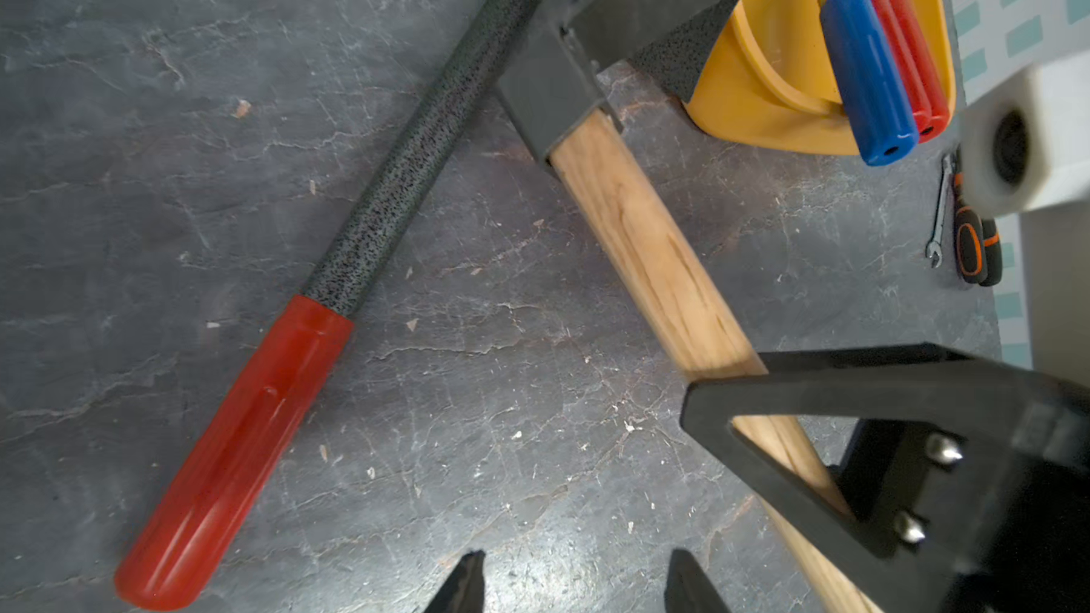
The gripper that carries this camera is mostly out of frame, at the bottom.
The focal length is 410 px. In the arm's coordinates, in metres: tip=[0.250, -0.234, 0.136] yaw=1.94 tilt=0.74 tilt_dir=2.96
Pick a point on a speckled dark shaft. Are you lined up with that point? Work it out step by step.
Speckled dark shaft: at (344, 276)
Going straight down, the gripper lands at: (465, 495)
Error right in the image ≈ -0.059 m
Error up in the image ≈ 0.091 m
Image right, in the arm's axes = (cos(yaw), sin(yaw)) = (cos(1.94), sin(1.94)) = (-0.361, 0.933)
Image up, in the arm's axes = (-sin(yaw), cos(yaw)) = (-0.933, -0.361)
Move = error right × image right + error up × image up = -0.059 × (-0.361, 0.933) + 0.091 × (-0.933, -0.361) = (-0.064, -0.088) m
New position = tip + move = (0.250, -0.234) + (-0.064, -0.088) = (0.186, -0.322) m
Distance to move = √((-0.064)² + (-0.088)²) = 0.109 m
Lined up (within 0.02 m)? 0.109 ≥ 0.02, so no
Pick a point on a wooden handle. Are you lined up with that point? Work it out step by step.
Wooden handle: at (683, 306)
Going straight down, the gripper lands at: (465, 495)
Error right in the image ≈ 0.044 m
Error up in the image ≈ 0.069 m
Image right, in the arm's axes = (cos(yaw), sin(yaw)) = (cos(1.94), sin(1.94)) = (-0.361, 0.933)
Image up, in the arm's axes = (-sin(yaw), cos(yaw)) = (-0.933, -0.361)
Move = error right × image right + error up × image up = 0.044 × (-0.361, 0.933) + 0.069 × (-0.933, -0.361) = (-0.080, 0.016) m
New position = tip + move = (0.250, -0.234) + (-0.080, 0.016) = (0.170, -0.218) m
Distance to move = √((-0.080)² + 0.016²) = 0.082 m
Lined up (within 0.02 m)? 0.082 ≥ 0.02, so no
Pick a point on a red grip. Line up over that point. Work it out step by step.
Red grip: at (166, 569)
Going straight down, the gripper lands at: (465, 495)
Error right in the image ≈ -0.105 m
Error up in the image ≈ -0.012 m
Image right, in the arm's axes = (cos(yaw), sin(yaw)) = (cos(1.94), sin(1.94)) = (-0.361, 0.933)
Image up, in the arm's axes = (-sin(yaw), cos(yaw)) = (-0.933, -0.361)
Move = error right × image right + error up × image up = -0.105 × (-0.361, 0.933) + (-0.012) × (-0.933, -0.361) = (0.049, -0.094) m
New position = tip + move = (0.250, -0.234) + (0.049, -0.094) = (0.299, -0.328) m
Distance to move = √(0.049² + (-0.094)²) = 0.106 m
Lined up before the move (within 0.02 m)? 0.106 ≥ 0.02, so no
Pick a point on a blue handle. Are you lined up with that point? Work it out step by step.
Blue handle: at (872, 92)
Going straight down, the gripper lands at: (465, 495)
Error right in the image ≈ 0.199 m
Error up in the image ≈ 0.206 m
Image right, in the arm's axes = (cos(yaw), sin(yaw)) = (cos(1.94), sin(1.94)) = (-0.361, 0.933)
Image up, in the arm's axes = (-sin(yaw), cos(yaw)) = (-0.933, -0.361)
Move = error right × image right + error up × image up = 0.199 × (-0.361, 0.933) + 0.206 × (-0.933, -0.361) = (-0.264, 0.111) m
New position = tip + move = (0.250, -0.234) + (-0.264, 0.111) = (-0.014, -0.123) m
Distance to move = √((-0.264)² + 0.111²) = 0.286 m
Lined up (within 0.02 m)? 0.286 ≥ 0.02, so no
